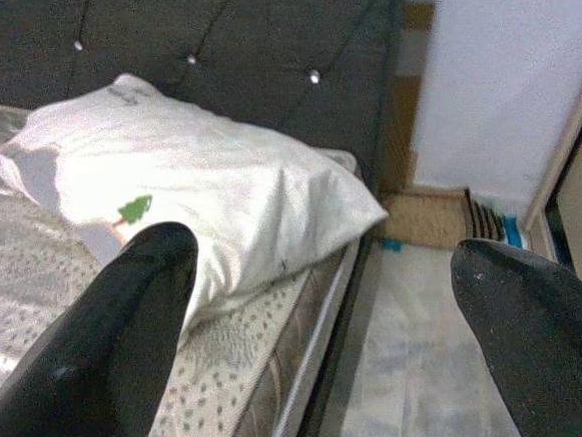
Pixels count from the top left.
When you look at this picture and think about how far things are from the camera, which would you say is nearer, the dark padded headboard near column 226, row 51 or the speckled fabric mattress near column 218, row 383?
It's the speckled fabric mattress.
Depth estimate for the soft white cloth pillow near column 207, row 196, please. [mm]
About 522 millimeters from the camera.
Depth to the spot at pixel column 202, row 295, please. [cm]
Maybe 48.1 centimeters.
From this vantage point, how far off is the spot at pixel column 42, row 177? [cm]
About 64.7 centimeters from the camera.
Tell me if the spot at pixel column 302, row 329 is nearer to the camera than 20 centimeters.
No.
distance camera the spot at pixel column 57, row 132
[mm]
The spot at pixel column 57, row 132 sits about 670 millimeters away.
